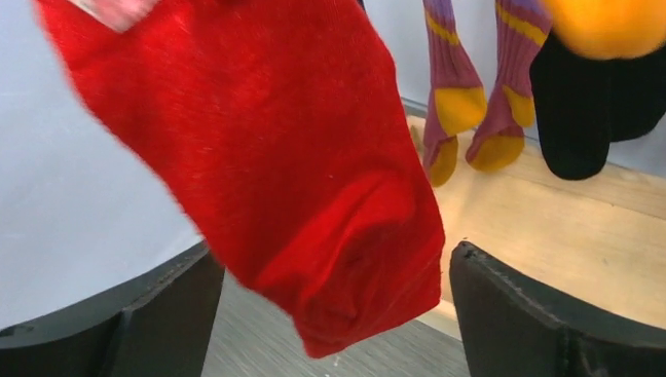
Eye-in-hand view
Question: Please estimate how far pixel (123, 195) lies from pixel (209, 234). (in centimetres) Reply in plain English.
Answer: Straight line: 54.0cm.

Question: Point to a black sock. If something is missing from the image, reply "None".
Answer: (595, 109)

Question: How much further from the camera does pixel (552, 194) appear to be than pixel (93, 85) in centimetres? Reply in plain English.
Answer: Approximately 44.7cm.

